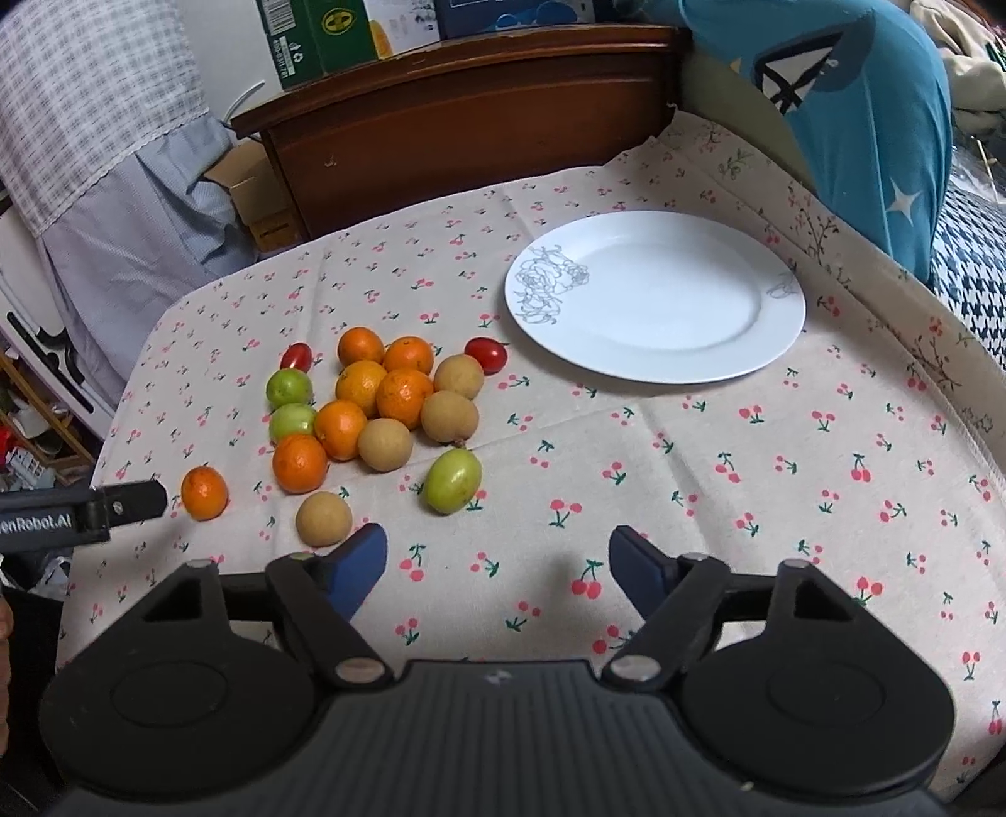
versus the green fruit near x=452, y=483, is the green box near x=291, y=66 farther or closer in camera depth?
farther

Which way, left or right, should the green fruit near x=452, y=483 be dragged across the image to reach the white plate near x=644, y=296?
right

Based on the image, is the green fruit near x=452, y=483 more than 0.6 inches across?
yep

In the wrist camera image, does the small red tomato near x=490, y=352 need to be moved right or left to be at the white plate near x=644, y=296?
right

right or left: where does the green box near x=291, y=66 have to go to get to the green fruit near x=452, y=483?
right

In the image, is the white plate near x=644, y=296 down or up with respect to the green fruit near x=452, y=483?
up

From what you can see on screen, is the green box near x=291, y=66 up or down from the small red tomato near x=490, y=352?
up

